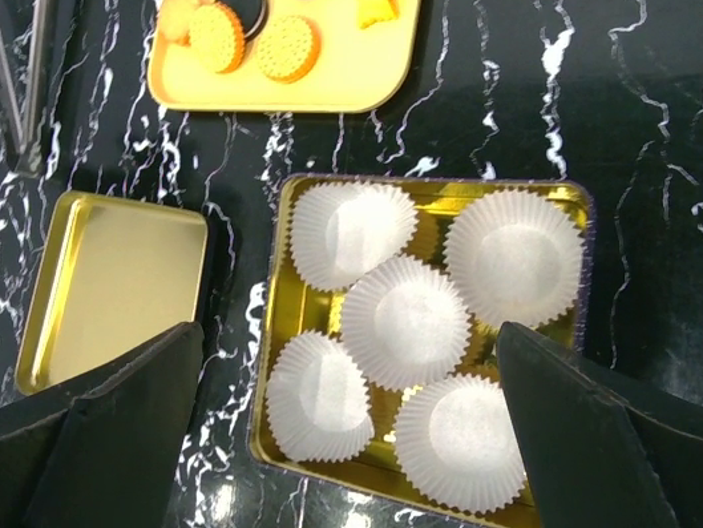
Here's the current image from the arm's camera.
<question>In the real world, how wide is the round orange biscuit at pixel (287, 48)?</question>
<answer>47 mm</answer>
<question>The gold tin at pixel (122, 261) is how far from the yellow tray at pixel (362, 68)?</question>
<answer>244 mm</answer>
